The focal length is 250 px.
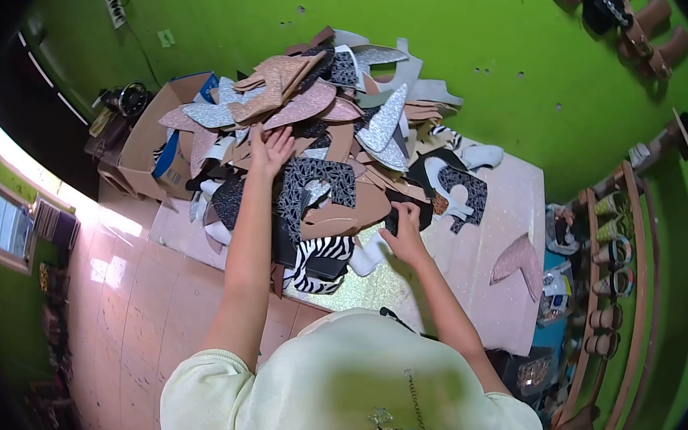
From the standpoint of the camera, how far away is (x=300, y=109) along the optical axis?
1.687ft

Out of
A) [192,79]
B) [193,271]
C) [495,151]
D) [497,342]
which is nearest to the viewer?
[497,342]

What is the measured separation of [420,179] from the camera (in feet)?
1.975

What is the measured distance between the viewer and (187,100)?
75.4 centimetres

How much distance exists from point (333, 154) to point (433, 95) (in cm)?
31.6

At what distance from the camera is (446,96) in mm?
569

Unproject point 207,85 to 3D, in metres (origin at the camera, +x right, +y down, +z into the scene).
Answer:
(-0.402, -0.372, 0.579)

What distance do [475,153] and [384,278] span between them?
0.450 metres

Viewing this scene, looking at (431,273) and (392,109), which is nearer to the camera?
(431,273)

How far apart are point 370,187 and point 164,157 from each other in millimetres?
529

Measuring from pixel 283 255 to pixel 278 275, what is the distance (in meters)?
0.059

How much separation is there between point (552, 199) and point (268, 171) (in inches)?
37.37

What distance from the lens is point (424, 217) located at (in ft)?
1.980

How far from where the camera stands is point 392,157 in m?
0.542

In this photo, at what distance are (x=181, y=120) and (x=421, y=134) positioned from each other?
2.151 feet

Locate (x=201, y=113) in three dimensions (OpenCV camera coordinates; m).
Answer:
(-0.390, -0.272, 0.561)

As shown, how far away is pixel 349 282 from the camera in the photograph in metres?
0.582

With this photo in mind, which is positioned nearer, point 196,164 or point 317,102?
point 317,102

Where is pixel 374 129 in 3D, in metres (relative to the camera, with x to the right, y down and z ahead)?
(0.071, -0.199, 0.562)

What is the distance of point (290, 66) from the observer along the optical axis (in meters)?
0.528

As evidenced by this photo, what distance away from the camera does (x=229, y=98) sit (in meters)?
0.587

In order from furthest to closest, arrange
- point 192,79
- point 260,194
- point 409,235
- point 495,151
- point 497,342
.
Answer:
point 192,79 → point 495,151 → point 497,342 → point 409,235 → point 260,194

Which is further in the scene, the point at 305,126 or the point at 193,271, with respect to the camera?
the point at 193,271
